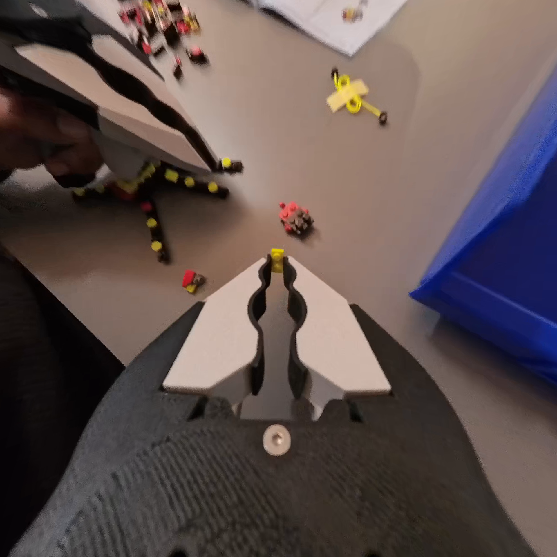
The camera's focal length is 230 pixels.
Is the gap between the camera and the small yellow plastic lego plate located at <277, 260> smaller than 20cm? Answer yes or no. yes
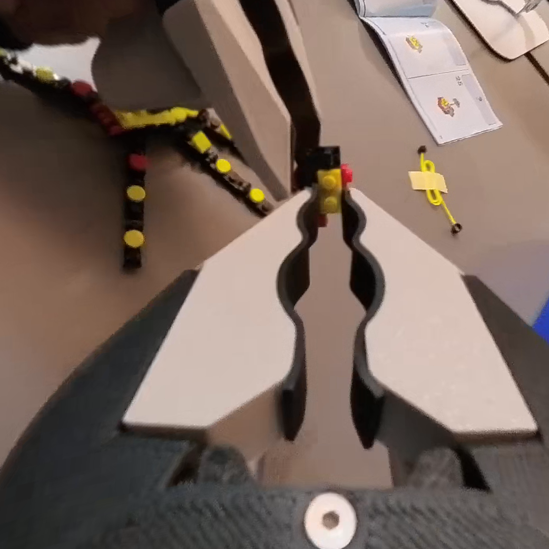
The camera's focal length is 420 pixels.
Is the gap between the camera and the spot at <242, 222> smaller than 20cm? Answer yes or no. no
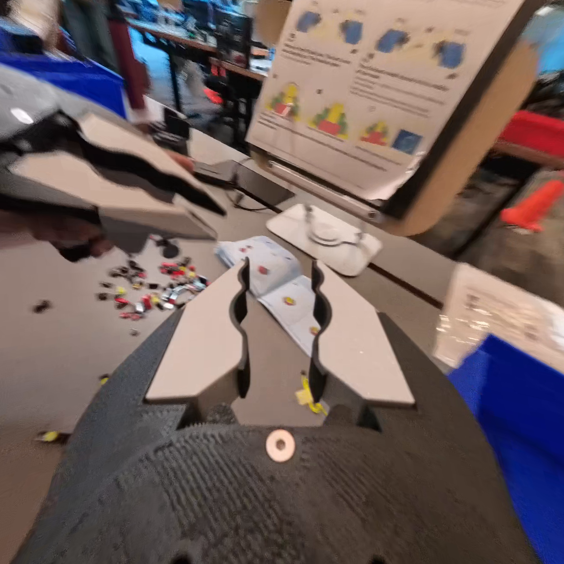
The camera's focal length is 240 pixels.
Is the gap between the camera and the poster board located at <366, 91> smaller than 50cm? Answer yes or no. yes
